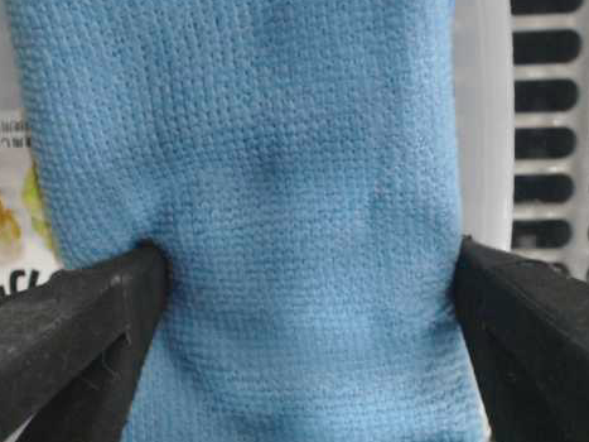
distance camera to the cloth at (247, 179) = 0.134m
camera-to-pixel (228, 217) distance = 0.142m
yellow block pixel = Not in frame
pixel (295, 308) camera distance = 0.127m
